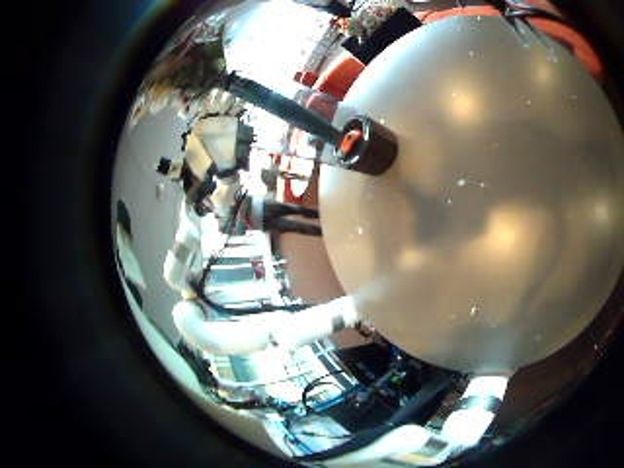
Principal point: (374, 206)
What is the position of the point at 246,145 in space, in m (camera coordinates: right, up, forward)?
(-0.258, 0.123, 0.219)

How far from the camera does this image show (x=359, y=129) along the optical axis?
0.772ft

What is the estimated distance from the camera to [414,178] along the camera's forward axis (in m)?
0.276

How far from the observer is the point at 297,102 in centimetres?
15.3

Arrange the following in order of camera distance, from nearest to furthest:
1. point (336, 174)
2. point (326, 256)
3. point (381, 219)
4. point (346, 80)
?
point (381, 219)
point (336, 174)
point (346, 80)
point (326, 256)

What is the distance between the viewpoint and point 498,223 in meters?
0.172

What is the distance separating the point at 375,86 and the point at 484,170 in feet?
1.284

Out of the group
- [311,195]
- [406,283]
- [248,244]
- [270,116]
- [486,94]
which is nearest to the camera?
[270,116]

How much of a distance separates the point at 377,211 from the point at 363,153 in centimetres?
14.1

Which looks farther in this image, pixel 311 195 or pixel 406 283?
pixel 311 195

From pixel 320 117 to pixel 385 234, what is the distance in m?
0.256

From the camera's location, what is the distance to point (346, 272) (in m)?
0.419

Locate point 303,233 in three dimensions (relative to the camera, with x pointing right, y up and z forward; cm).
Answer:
(-84.2, -31.5, 160.3)

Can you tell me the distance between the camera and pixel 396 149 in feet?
0.984

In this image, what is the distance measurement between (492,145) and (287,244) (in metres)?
4.356

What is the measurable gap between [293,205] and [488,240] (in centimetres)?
180.9

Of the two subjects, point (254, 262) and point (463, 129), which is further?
point (254, 262)

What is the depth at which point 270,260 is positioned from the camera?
3949mm

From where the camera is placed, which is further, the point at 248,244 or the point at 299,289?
the point at 248,244

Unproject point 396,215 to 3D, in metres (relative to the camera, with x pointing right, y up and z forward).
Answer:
(0.046, -0.019, 0.302)

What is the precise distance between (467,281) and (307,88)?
0.389 m

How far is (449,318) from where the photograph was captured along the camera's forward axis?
20.4 cm

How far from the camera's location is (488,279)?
172 millimetres
